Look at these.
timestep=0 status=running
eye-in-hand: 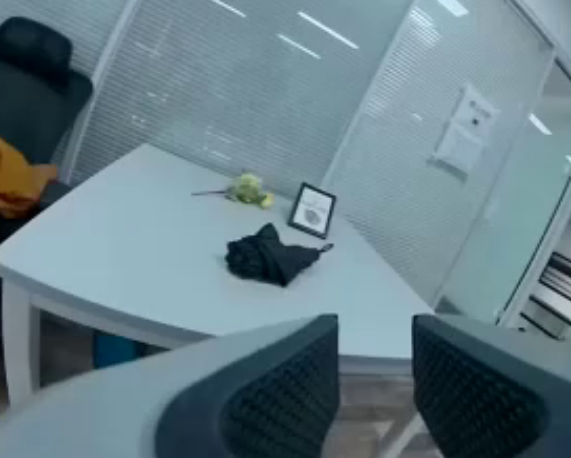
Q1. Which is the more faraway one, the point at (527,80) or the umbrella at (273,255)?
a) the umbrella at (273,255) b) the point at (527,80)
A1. b

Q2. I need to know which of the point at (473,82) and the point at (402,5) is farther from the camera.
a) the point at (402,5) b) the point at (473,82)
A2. b

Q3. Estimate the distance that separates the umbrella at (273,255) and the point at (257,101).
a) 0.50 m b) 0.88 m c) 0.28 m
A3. b

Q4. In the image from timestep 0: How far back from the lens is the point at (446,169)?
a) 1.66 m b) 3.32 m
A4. a

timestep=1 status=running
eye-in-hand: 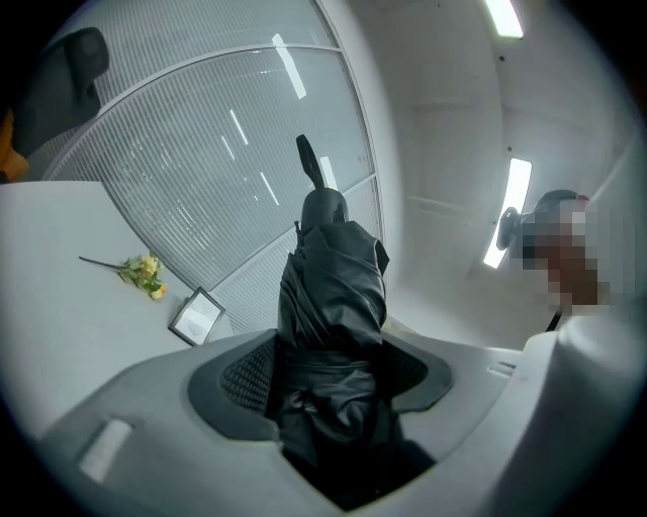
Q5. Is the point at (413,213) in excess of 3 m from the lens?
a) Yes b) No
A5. b

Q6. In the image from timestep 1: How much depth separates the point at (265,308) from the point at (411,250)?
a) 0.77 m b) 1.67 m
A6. b

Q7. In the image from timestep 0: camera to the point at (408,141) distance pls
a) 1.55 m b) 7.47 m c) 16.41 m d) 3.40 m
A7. a

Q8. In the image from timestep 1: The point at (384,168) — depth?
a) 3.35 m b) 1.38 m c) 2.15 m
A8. b

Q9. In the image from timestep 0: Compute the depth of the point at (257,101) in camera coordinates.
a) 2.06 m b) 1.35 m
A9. b

